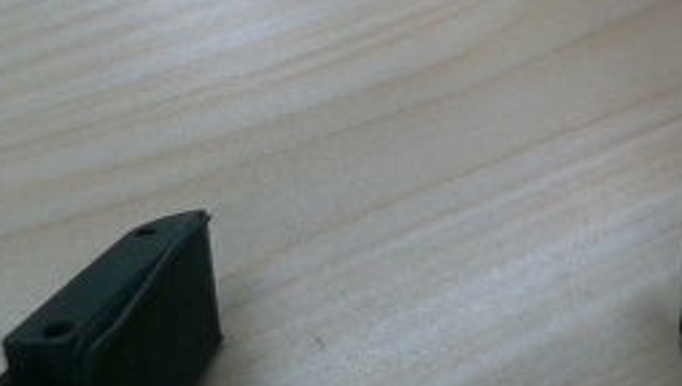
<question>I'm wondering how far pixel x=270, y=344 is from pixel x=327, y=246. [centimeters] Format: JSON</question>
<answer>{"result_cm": 2.1}</answer>
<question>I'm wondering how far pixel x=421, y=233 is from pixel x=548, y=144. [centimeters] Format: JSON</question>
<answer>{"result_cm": 3.4}</answer>
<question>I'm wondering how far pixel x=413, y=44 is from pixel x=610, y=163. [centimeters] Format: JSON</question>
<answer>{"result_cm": 5.2}</answer>
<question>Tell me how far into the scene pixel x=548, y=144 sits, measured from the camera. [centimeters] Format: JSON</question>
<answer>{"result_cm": 11.9}</answer>
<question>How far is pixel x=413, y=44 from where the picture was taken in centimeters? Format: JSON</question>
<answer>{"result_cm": 13.5}</answer>
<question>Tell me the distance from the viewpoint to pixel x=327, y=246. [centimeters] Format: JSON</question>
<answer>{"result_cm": 11.2}</answer>
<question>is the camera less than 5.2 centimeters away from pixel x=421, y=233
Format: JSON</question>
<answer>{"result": false}</answer>
